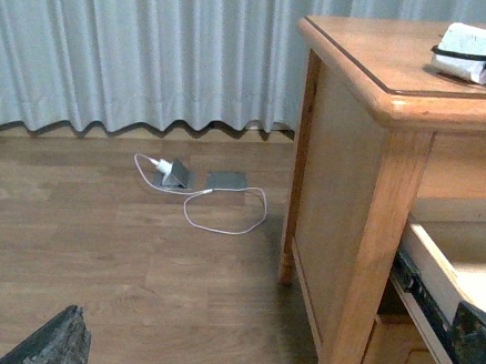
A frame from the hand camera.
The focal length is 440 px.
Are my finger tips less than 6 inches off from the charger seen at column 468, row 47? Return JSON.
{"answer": false}

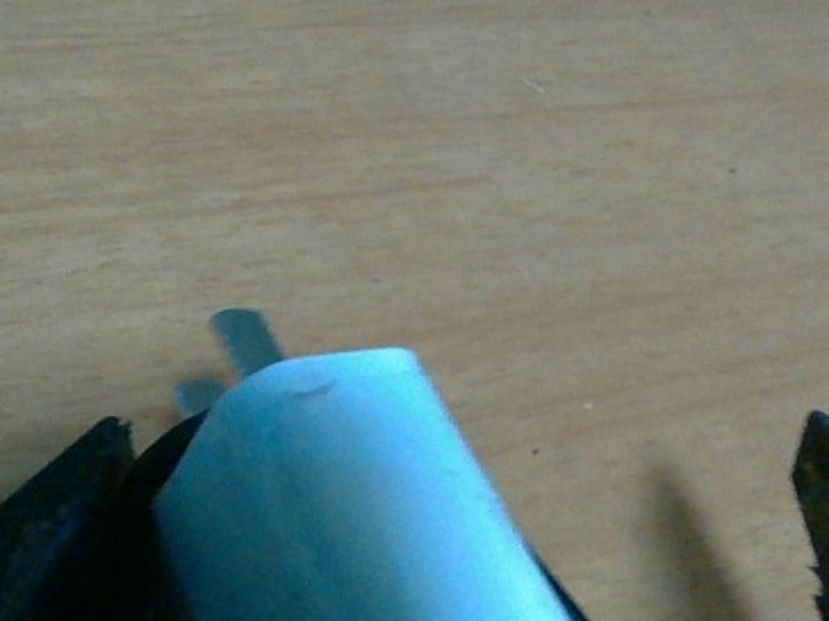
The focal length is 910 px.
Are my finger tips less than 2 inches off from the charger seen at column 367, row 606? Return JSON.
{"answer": true}

